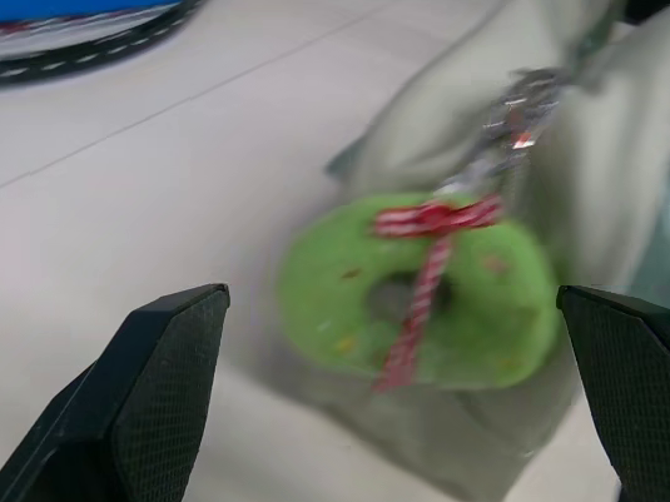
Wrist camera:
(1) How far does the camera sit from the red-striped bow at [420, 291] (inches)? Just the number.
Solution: 4.9
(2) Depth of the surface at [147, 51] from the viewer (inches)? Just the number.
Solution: 17.7
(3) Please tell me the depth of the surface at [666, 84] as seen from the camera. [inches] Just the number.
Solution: 5.1
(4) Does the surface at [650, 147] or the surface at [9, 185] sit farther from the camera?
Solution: surface at [9, 185]
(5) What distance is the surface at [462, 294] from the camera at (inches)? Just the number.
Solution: 4.6
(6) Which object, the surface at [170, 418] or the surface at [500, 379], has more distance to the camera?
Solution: surface at [500, 379]
